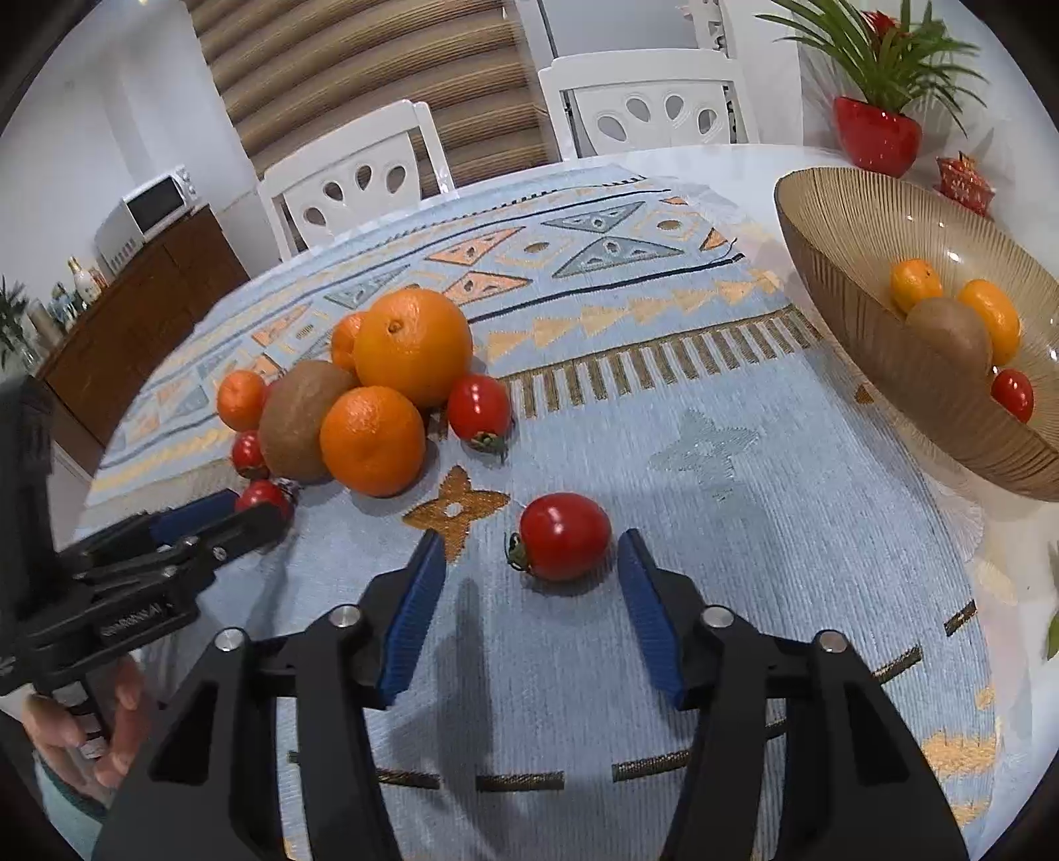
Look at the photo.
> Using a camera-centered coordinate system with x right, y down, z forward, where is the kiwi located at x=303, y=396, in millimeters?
(-102, -18, 163)
